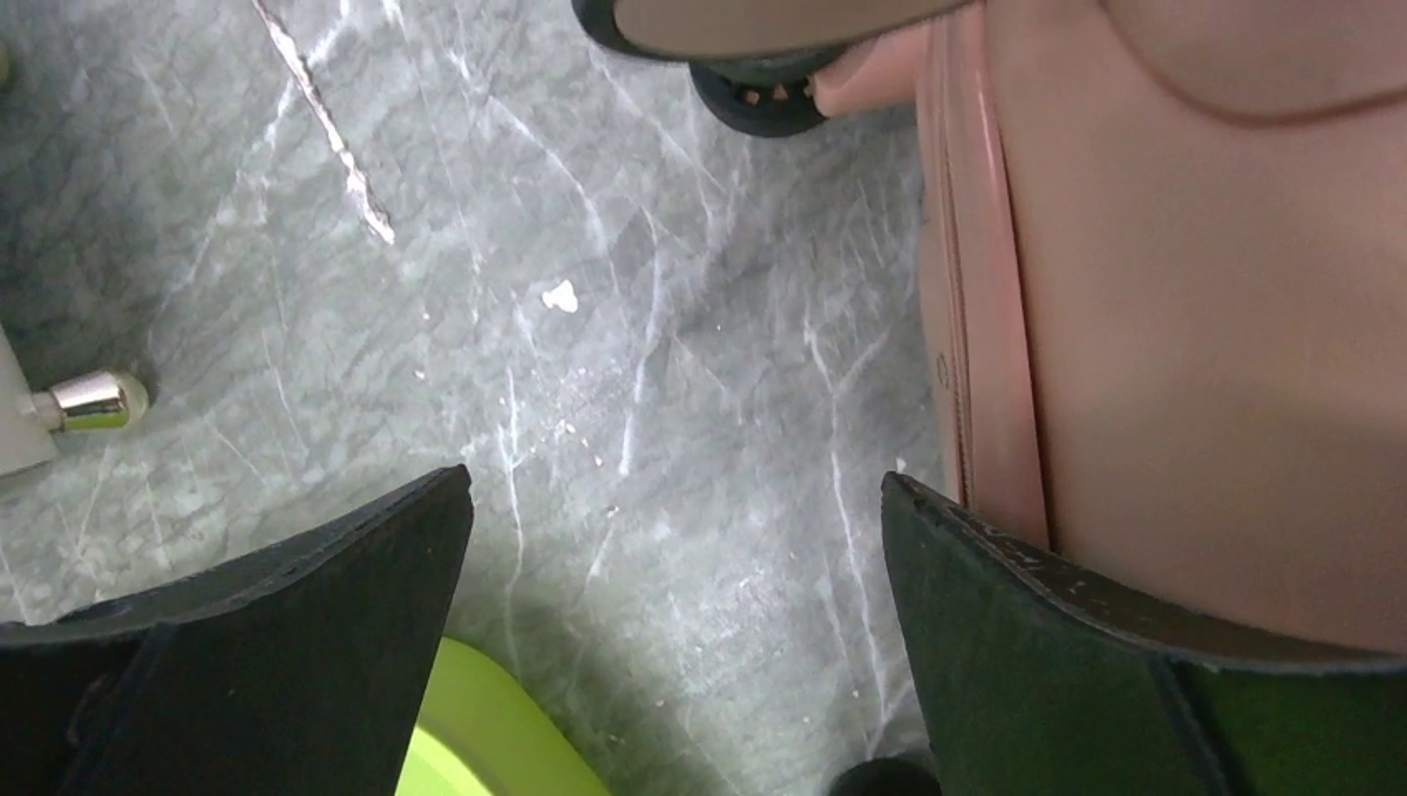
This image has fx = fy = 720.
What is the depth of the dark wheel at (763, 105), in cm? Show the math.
True size ≈ 4.0 cm
Endpoints: (701, 96), (822, 115)
Size in the image = sqrt((822 - 701)^2 + (115 - 96)^2) = 122 px
Depth = focal length * true size / size in the image = 720 * 4.0 / 122 = 23.6 cm
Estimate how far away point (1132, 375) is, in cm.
11.5
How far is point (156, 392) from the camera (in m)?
0.279
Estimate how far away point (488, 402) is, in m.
0.269
